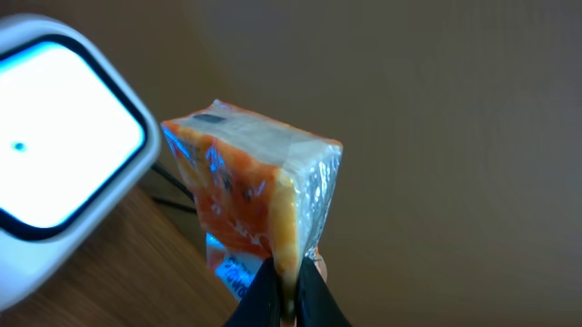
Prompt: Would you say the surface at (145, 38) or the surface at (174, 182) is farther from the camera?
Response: That's the surface at (174, 182).

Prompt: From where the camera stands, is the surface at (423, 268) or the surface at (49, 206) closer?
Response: the surface at (49, 206)

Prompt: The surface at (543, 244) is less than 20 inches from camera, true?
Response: Yes

